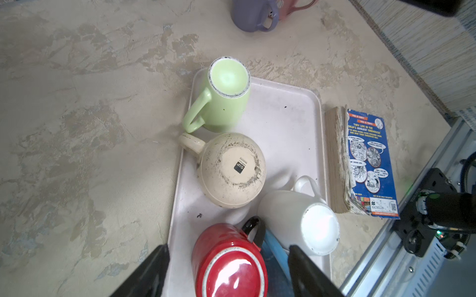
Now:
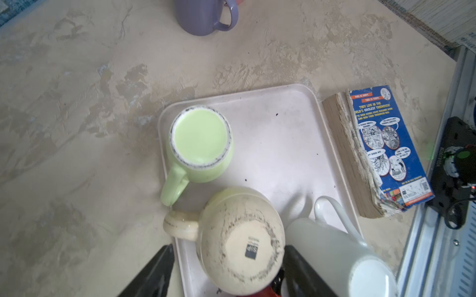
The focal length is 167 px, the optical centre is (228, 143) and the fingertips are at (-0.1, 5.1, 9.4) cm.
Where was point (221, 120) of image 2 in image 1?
[246, 72]
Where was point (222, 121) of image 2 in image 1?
[246, 73]
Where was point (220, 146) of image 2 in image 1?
[240, 88]
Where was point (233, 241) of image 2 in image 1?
[228, 155]
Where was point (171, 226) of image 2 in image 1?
[186, 137]
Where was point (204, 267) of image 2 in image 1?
[201, 171]
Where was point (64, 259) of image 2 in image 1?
[95, 142]
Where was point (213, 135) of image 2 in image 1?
[237, 80]
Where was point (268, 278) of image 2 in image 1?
[245, 190]
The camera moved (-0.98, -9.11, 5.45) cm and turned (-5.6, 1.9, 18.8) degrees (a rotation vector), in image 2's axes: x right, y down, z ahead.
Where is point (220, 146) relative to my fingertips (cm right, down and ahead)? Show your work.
Same point in image 1: (240, 88)
Lens distortion: small, but non-square pixels can throw off triangulation
Depth by eye ≈ 15.5 cm
Right of the camera = (x - centre x) * depth / focal length = (220 - 228) * 15.5 / 167 = -0.7 cm
Down from the camera = (y - centre y) * depth / focal length = (146 - 143) * 15.5 / 167 = 0.3 cm
Offset = (right, down, depth) - fingertips = (-0.7, 0.3, 15.5) - (-0.1, 5.1, 9.4) = (-0.6, -4.8, 6.1) cm
Between the fingers? no
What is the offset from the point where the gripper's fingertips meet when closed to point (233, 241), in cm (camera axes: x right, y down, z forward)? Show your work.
Same point in image 1: (228, 155)
Lens distortion: small
Without the rotation = (228, 155) rotated by (5.6, -1.9, -18.8) degrees = (224, 139)
Disparity in y = 139 - 241 = -102 px
Pixels from centre = 139 - 143 = -4 px
Depth = (focal length * move down - pixels from centre * move ahead) / disparity = (167 * (-9.11) - (-4) * 5.45) / (-102) = (-1521.37 - (-21.8)) / (-102) = -1499.57 / (-102) = 14.7 cm
Right of the camera ≈ 0.4 cm
Down from the camera ≈ 8.1 cm
Offset = (right, down, depth) - fingertips = (0.4, 8.1, 14.7) - (-0.1, 5.1, 9.4) = (0.5, 3.0, 5.3) cm
Between the fingers? no
